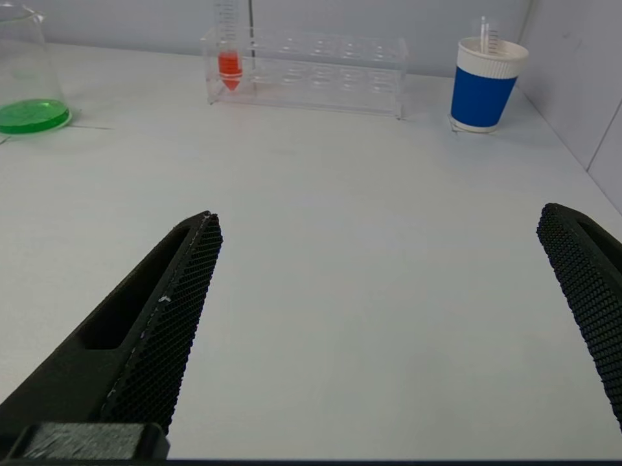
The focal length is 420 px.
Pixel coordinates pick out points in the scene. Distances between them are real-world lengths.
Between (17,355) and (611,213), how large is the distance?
1.542 feet

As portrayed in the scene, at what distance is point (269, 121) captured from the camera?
494 millimetres

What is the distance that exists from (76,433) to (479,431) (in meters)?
0.205

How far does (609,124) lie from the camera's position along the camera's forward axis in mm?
396

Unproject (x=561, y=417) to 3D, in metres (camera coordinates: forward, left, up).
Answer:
(0.216, -0.137, -0.101)

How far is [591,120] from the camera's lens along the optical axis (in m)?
0.428

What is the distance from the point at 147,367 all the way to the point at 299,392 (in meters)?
0.162

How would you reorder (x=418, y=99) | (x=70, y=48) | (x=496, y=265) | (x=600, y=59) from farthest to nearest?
1. (x=70, y=48)
2. (x=418, y=99)
3. (x=600, y=59)
4. (x=496, y=265)

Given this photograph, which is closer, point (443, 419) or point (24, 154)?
point (443, 419)

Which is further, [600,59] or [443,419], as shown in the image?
[600,59]

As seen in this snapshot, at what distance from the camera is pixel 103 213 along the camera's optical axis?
35.1 centimetres

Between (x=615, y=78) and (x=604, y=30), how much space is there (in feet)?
0.202

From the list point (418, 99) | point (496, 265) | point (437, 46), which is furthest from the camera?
point (437, 46)

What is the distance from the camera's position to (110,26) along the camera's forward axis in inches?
26.41

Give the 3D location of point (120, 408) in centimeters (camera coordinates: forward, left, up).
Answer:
(7.2, 3.1, -2.9)

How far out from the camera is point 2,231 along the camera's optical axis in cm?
33.1

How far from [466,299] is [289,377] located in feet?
0.437

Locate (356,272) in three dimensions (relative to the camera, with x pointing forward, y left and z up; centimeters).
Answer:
(30.3, -3.3, -2.9)

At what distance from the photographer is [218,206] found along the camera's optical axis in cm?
36.2

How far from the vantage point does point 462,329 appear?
0.264m

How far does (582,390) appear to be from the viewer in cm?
22.9

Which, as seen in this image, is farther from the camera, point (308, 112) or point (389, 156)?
point (308, 112)

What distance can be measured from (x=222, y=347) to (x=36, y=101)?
0.351 metres
